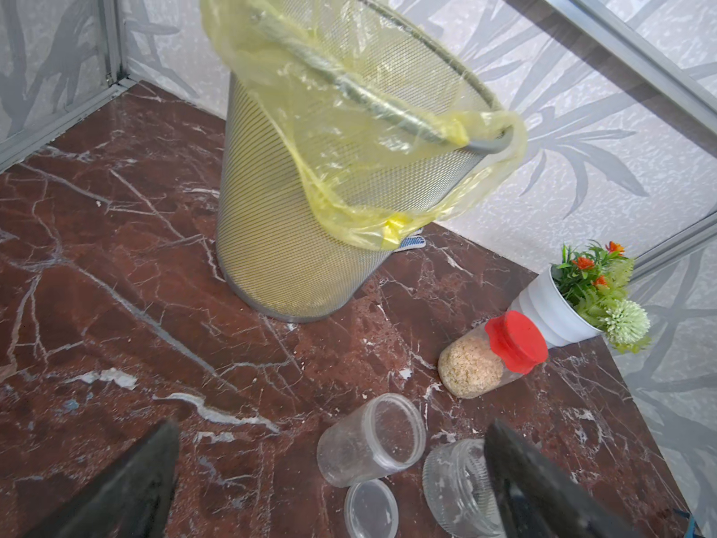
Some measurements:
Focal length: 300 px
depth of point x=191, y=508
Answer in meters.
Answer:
about 0.245 m
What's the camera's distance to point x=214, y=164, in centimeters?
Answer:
about 48.5 cm
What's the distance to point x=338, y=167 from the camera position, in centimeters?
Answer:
about 20.5 cm
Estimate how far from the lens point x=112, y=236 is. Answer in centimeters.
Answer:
about 33.6 cm
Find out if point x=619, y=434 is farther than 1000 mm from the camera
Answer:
no
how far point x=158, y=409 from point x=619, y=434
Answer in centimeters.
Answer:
about 74.6 cm
